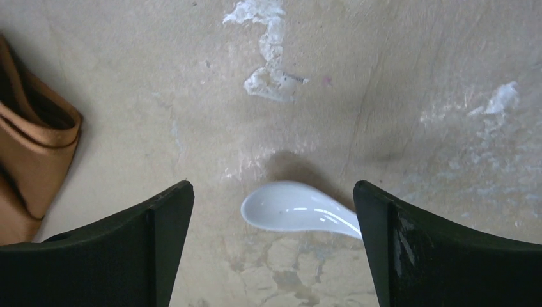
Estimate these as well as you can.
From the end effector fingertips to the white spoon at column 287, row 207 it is 4 cm.
